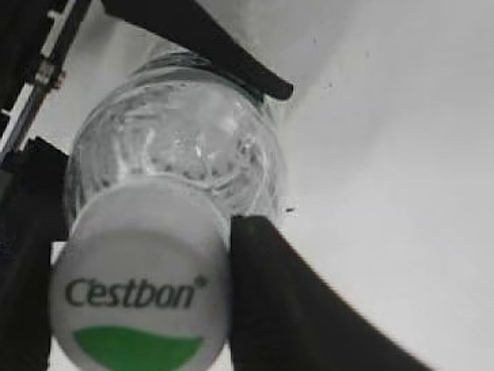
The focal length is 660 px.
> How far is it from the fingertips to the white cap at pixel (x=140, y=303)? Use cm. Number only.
2.1
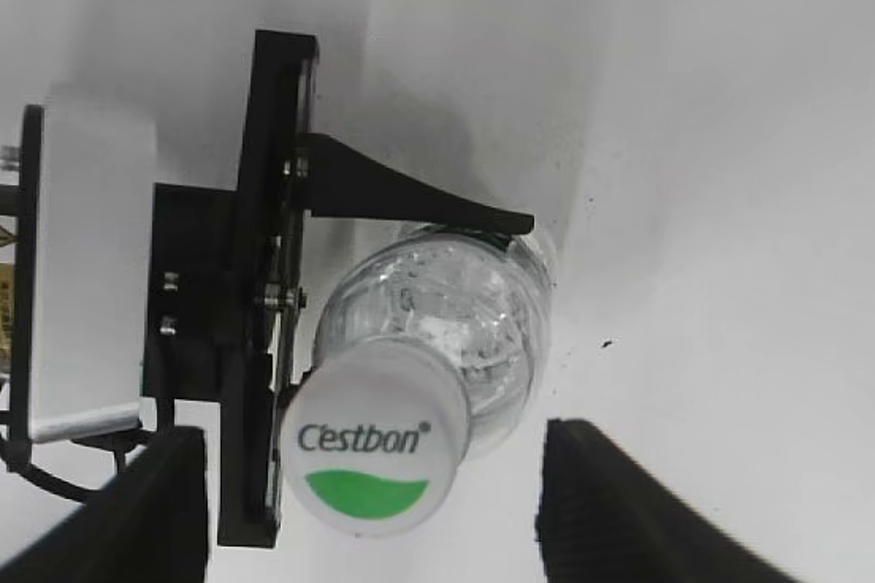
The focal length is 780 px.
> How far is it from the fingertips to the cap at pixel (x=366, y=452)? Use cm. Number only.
0.5
